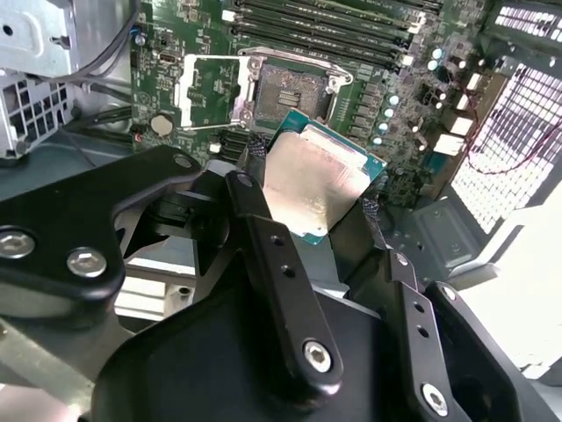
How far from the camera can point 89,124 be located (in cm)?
34.6

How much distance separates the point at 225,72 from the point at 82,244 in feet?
0.902

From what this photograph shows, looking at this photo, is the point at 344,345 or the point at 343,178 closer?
the point at 344,345

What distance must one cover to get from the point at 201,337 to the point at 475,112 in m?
0.315

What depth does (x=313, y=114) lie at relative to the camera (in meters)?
0.325

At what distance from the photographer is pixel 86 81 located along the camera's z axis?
327 millimetres

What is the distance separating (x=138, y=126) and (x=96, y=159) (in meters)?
0.052

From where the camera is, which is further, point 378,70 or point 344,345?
point 378,70

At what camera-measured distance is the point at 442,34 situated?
28.5cm

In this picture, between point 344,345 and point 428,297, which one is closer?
point 344,345

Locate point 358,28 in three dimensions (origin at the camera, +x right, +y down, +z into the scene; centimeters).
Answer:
(6.5, -14.7, 28.2)

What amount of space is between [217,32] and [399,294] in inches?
10.70

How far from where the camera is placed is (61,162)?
32.2 centimetres

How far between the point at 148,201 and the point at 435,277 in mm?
248

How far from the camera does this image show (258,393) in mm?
58

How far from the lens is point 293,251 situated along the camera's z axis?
8.5 centimetres

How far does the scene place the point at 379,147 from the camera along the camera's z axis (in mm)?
345

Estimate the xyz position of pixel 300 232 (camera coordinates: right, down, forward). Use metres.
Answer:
(0.010, 0.011, 0.160)

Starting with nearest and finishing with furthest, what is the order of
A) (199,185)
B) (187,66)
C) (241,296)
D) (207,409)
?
(207,409)
(241,296)
(199,185)
(187,66)

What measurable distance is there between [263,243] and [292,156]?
0.063 metres

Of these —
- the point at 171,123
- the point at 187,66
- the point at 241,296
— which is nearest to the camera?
the point at 241,296

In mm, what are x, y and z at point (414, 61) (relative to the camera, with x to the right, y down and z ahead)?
(115, -126, 297)

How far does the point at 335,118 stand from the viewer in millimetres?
328
